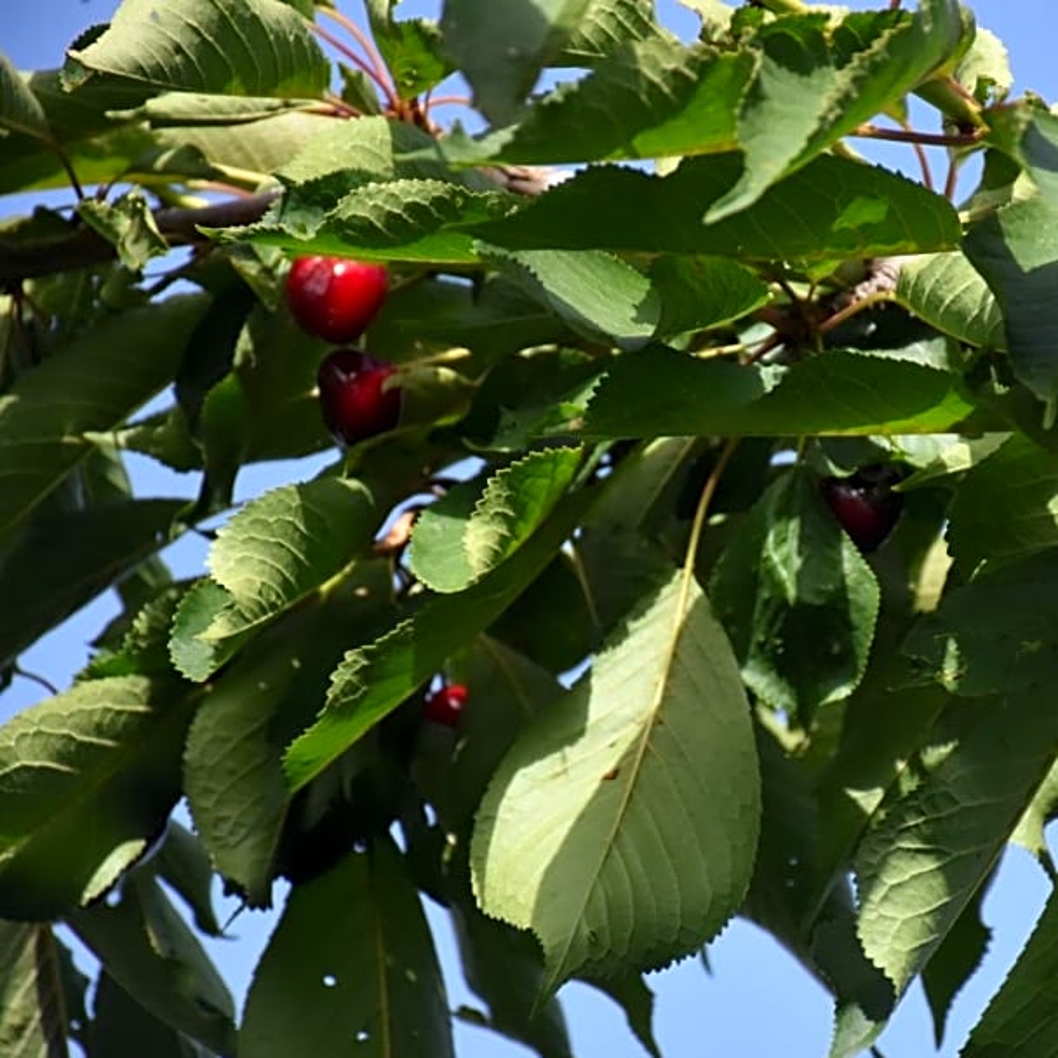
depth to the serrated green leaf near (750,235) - 63.9 cm
